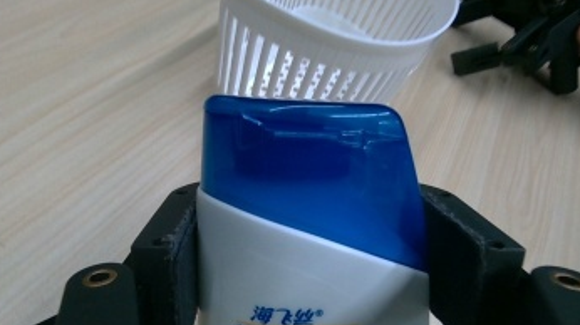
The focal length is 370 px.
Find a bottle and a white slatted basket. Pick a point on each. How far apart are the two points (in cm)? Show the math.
Bottle: at (314, 314), depth ≈ 7.2 cm
White slatted basket: at (324, 41), depth ≈ 16.5 cm
Gap in the image plane ≈ 9.2 cm
Depth gap = 16.5 - 7.2 = 9.3 cm
Straight-line distance = sqrt(gap in the image plane^2 + depth gap^2) = sqrt(9.2^2 + 9.3^2) = 13.1 cm
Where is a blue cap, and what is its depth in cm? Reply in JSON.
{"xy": [309, 166], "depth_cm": 7.4}
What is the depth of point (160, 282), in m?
0.069
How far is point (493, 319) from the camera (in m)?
0.071
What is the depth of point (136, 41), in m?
0.271
